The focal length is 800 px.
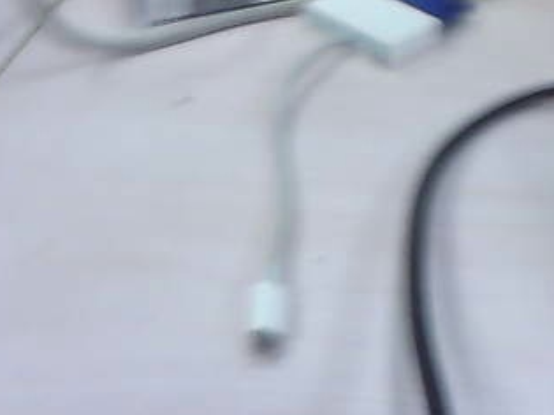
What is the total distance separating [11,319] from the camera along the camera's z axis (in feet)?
0.903

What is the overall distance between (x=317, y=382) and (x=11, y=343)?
3.84 inches

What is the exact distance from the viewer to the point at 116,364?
0.260 m

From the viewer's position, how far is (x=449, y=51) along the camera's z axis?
0.396 meters

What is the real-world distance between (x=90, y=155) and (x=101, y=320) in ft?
0.294

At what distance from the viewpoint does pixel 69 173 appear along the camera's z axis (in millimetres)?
331

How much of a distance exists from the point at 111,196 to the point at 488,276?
0.147 m

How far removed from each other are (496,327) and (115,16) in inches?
10.52

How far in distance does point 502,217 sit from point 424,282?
0.157 feet

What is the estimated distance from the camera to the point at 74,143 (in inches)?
13.57

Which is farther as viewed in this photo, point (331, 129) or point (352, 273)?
point (331, 129)

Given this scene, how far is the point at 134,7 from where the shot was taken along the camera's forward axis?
1.417 feet

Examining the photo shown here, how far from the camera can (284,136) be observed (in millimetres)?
346

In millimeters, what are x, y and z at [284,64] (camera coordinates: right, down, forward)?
(3, -70, 390)

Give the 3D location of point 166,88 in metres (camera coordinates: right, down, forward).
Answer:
(-0.051, -0.055, 0.375)

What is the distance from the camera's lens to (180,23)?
1.357 ft

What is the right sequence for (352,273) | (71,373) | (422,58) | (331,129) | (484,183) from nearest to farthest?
(71,373) < (352,273) < (484,183) < (331,129) < (422,58)

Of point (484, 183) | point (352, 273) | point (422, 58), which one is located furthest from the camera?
point (422, 58)

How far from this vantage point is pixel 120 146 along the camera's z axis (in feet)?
1.126

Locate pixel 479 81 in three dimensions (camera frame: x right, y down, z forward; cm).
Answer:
(9.7, -6.0, 37.5)

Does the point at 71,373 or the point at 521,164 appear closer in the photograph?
the point at 71,373

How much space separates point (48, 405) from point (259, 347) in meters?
0.064

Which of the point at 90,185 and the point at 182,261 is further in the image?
the point at 90,185
